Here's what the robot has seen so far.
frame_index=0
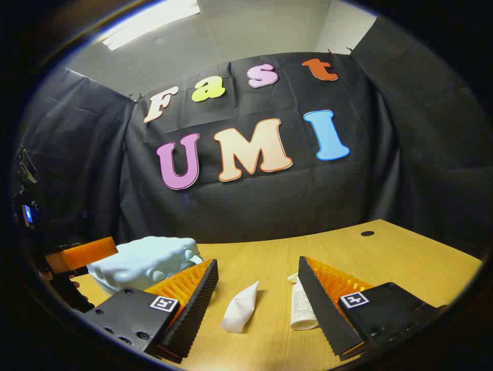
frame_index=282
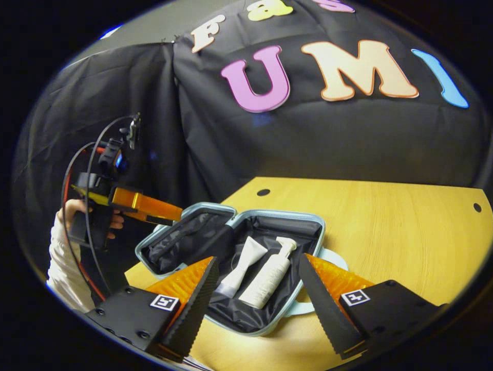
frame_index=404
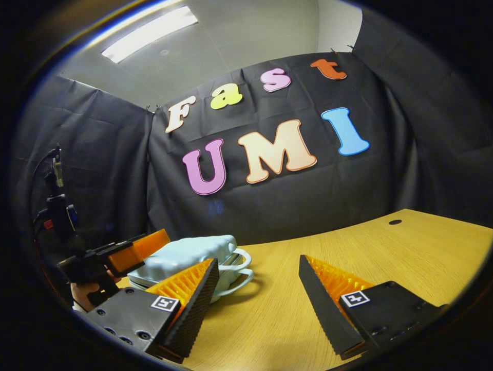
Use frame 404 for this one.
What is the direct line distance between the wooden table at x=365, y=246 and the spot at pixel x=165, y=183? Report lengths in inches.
48.5
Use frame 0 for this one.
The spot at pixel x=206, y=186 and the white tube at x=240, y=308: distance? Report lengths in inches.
28.2
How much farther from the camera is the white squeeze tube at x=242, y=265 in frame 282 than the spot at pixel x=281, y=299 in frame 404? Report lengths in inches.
2.7
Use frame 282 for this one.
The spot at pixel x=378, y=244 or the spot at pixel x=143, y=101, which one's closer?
spot at pixel x=378, y=244
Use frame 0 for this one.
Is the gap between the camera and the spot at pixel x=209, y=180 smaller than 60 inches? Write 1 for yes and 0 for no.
1
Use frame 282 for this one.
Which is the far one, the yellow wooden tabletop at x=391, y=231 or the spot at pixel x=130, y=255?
spot at pixel x=130, y=255
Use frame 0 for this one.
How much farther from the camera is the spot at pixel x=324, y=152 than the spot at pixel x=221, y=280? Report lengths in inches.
12.4
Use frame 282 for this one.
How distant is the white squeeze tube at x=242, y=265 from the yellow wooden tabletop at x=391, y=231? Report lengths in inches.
14.7
